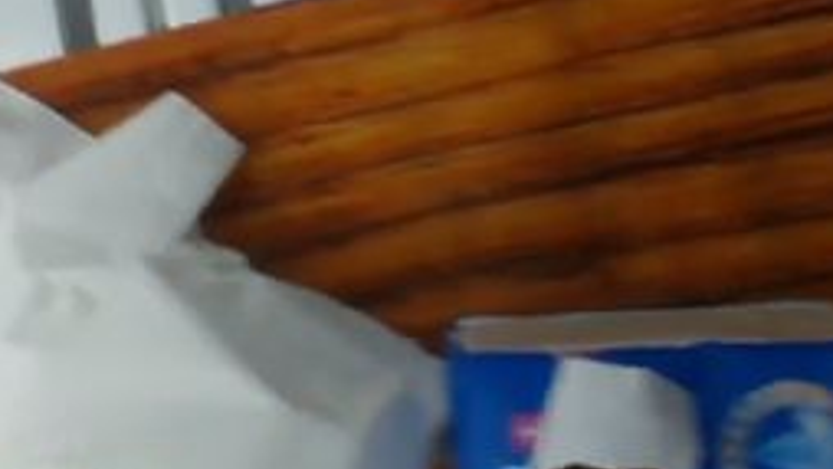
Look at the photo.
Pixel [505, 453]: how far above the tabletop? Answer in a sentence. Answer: Its height is 4.7 cm.
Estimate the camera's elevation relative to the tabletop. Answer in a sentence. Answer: The camera is at 36.4 cm.
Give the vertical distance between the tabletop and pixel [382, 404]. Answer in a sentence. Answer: Its height is 3.0 cm.
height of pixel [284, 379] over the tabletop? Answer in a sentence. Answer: Its height is 3.0 cm.
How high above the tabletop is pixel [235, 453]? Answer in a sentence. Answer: Its height is 3.6 cm.
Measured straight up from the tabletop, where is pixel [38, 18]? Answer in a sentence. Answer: Its height is 0.0 cm.
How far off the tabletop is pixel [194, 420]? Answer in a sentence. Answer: It's 3.4 cm up.
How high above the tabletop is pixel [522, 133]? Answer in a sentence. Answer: Its height is 0.0 cm.
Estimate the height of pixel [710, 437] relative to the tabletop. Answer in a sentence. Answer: Its height is 4.9 cm.
